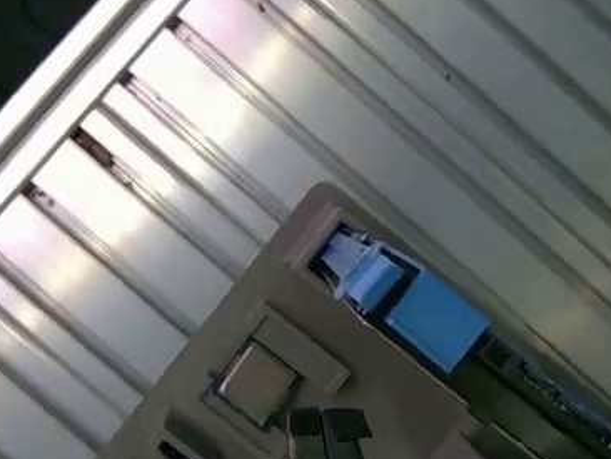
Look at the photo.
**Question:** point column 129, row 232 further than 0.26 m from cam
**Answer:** yep

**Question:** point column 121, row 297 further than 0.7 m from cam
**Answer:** nope

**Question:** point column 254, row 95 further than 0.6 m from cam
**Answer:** nope

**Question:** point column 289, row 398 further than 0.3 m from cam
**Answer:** yep

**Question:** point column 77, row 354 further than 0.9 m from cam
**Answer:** nope

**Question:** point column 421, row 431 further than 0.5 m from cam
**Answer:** nope

